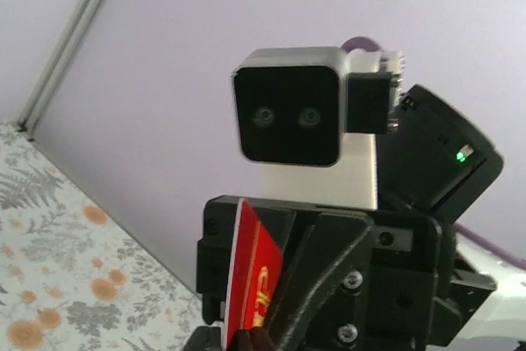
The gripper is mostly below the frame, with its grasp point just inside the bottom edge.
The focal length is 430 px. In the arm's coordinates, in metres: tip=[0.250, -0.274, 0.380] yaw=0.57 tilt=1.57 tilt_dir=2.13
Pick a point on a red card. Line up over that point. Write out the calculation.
Red card: at (257, 252)
Going straight down, the gripper lands at: (231, 350)
Gap right in the picture ≈ -0.002 m
Gap up in the picture ≈ 0.019 m
Picture right, in the arm's axes = (cos(yaw), sin(yaw)) = (cos(0.57), sin(0.57)) = (0.842, 0.540)
Picture up, in the arm's axes = (-sin(yaw), cos(yaw)) = (-0.540, 0.842)
Move = gap right · picture right + gap up · picture up = -0.002 · (0.842, 0.540) + 0.019 · (-0.540, 0.842) = (-0.012, 0.015) m
New position = tip + move = (0.250, -0.274) + (-0.012, 0.015) = (0.238, -0.259) m
Length of the move = √((-0.012)² + 0.015²) = 0.019 m
Lined up already (within 0.02 m)? 0.019 < 0.02, so yes
